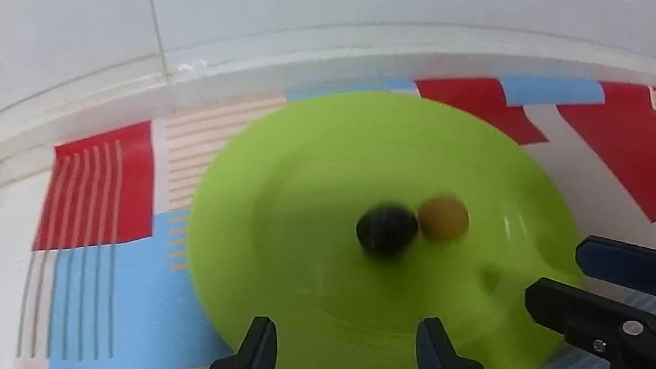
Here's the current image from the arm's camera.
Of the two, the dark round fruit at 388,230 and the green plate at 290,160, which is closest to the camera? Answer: dark round fruit
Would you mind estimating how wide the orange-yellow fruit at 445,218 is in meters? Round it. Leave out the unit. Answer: 0.03
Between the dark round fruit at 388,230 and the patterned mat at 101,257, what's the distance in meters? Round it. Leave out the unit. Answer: 0.16
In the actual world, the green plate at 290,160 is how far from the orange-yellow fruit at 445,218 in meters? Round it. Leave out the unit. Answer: 0.10
